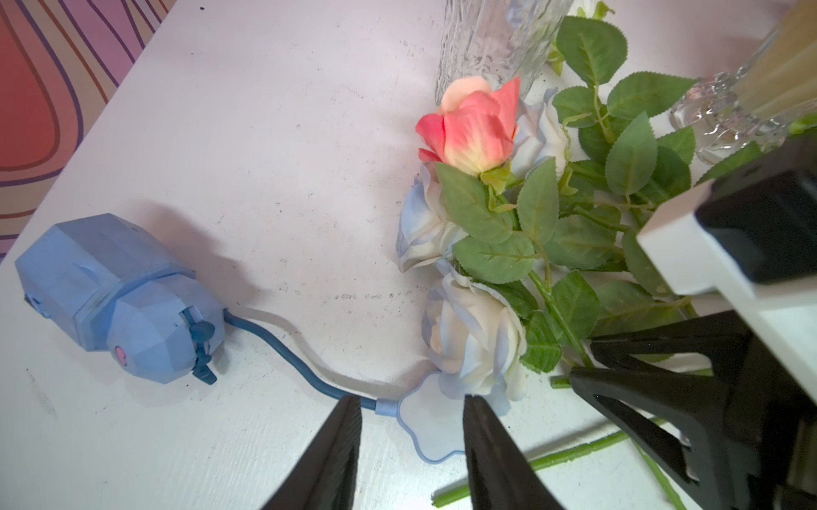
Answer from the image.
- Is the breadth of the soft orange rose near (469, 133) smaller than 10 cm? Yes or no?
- yes
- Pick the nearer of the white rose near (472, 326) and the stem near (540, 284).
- The closer one is the white rose.
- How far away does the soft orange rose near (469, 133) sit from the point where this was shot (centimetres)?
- Estimated at 16.1 cm.
